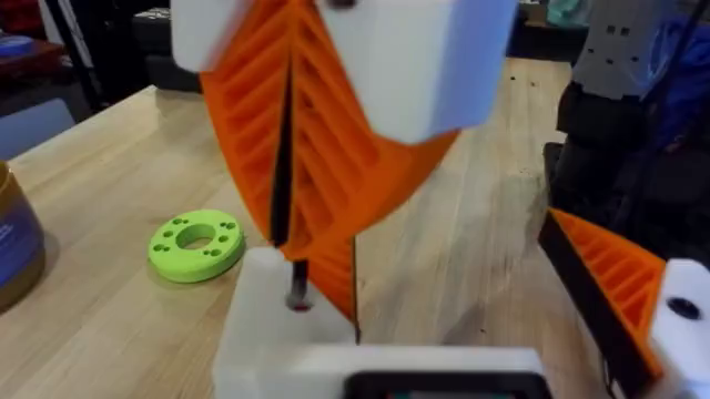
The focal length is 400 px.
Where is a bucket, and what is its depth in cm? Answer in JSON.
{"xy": [20, 231], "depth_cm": 34.7}
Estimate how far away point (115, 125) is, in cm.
63.2
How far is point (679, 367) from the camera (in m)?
0.119
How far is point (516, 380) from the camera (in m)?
0.082
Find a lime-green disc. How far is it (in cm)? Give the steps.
Location: (189, 265)
Endpoints: (149, 258), (241, 235)
Size in pixels = √((241 − 149)² + (258 − 235)²) = 95 px
Actual size ≈ 8.6 cm
Depth = focal length × actual size / size in pixels = 400 × 8.6 / 95 = 36.2 cm
